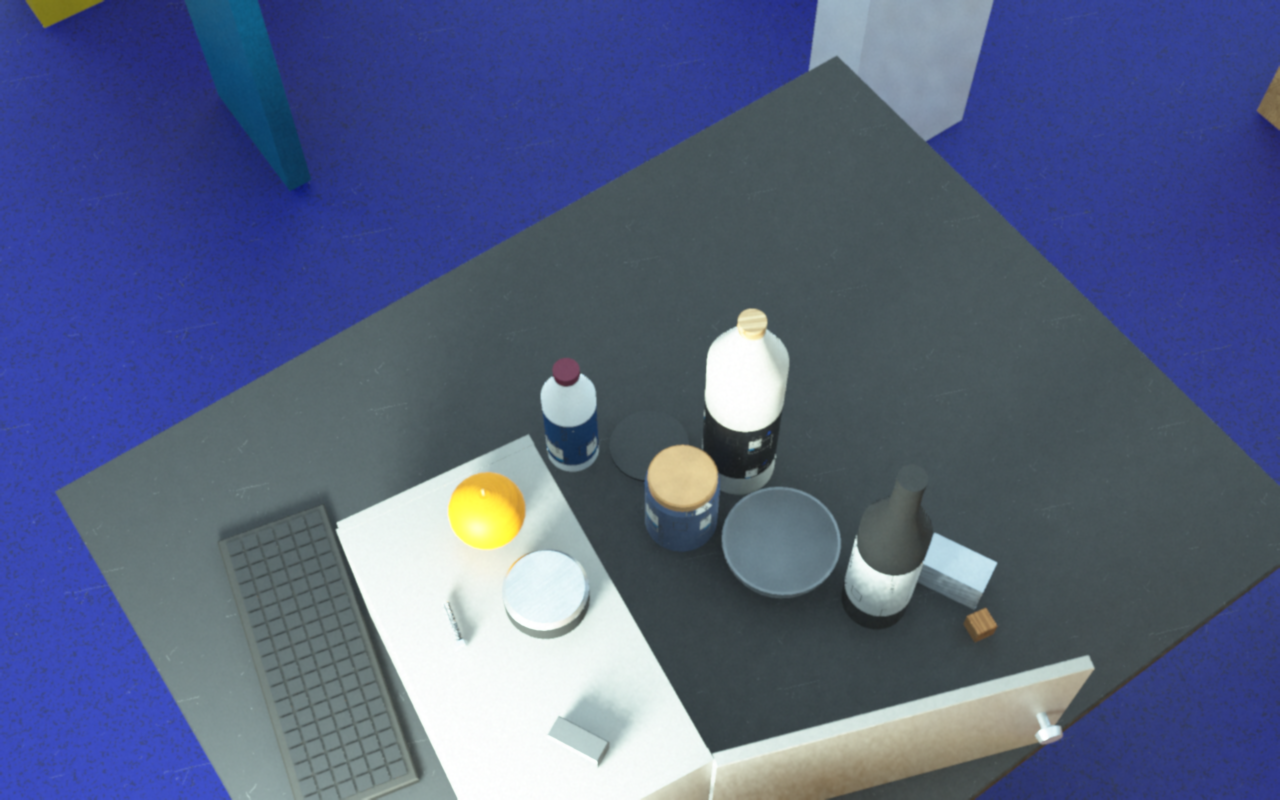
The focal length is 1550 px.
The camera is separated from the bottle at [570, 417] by 175 cm.
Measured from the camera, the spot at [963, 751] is 164 cm away.
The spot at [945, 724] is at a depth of 153 cm.
